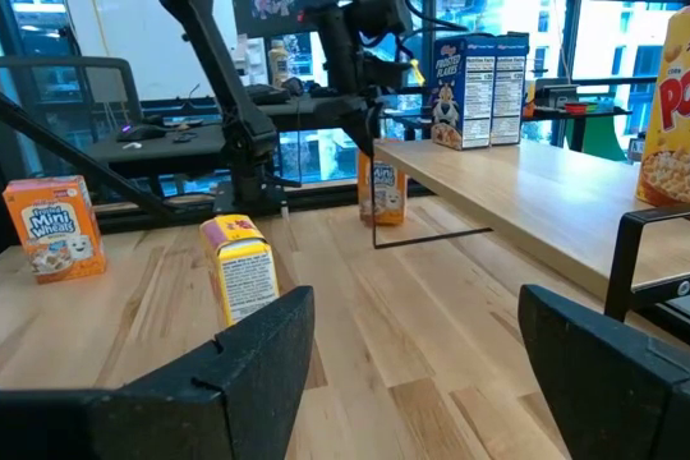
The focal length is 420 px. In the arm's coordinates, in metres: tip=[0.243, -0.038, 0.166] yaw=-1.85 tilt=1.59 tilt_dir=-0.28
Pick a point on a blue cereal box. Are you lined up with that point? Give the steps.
Blue cereal box: pixel (464, 51)
Where the gripper would land if lowered vertically: below the image
Error right in the image ≈ 0.078 m
Error up in the image ≈ 0.385 m
Image right, in the arm's axes = (cos(yaw), sin(yaw)) = (cos(-1.85), sin(-1.85)) = (-0.276, -0.961)
Image up, in the arm's axes = (-sin(yaw), cos(yaw)) = (0.961, -0.276)
Move = error right × image right + error up × image up = 0.078 × (-0.276, -0.961) + 0.385 × (0.961, -0.276) = (0.348, -0.181) m
New position = tip + move = (0.243, -0.038) + (0.348, -0.181) = (0.591, -0.219) m
Length of the move = √(0.348² + (-0.181)²) = 0.392 m
Lined up (within 0.02 m)? 0.392 ≥ 0.02, so no
